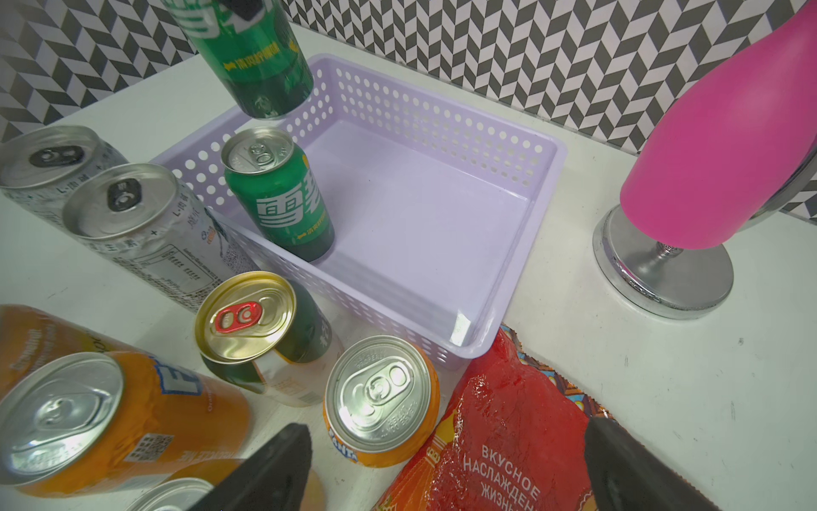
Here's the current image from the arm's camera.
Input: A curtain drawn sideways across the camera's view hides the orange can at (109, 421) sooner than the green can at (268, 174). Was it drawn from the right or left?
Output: Left.
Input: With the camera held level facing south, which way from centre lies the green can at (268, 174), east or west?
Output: East.
